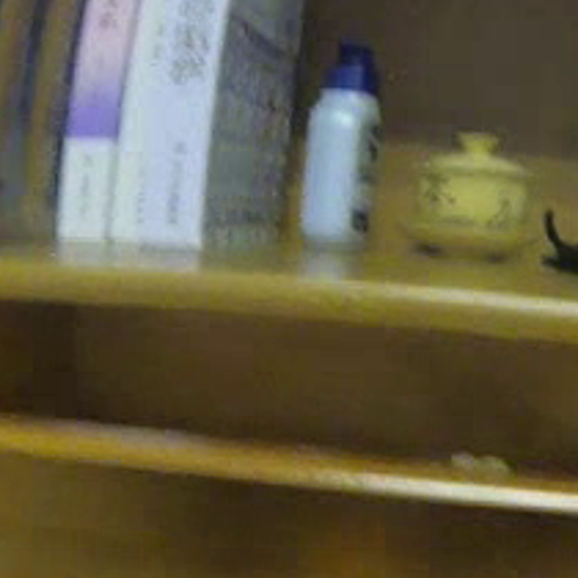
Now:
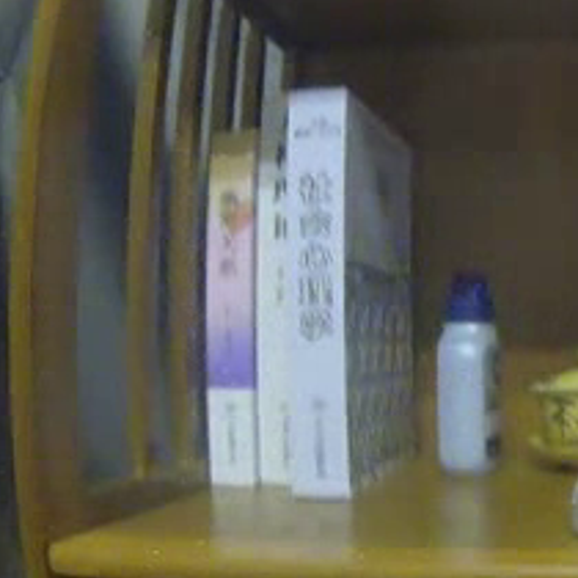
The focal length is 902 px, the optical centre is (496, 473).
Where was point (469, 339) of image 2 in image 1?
[347, 109]
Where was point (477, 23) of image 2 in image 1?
out of view
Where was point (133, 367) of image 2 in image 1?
out of view
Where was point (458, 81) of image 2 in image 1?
out of view
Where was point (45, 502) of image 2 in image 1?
out of view
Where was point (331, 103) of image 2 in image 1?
out of view
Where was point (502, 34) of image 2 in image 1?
out of view
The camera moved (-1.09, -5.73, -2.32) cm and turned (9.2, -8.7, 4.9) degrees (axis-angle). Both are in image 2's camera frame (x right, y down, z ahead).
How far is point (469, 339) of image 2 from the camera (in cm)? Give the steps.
In image 1: (347, 109)
Lens distortion: too large to triangulate
Depth by eye ≈ 52.5 cm
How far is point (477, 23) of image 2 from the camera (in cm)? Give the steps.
In image 1: out of view, so can't triangulate
Depth by eye ≈ 57.5 cm
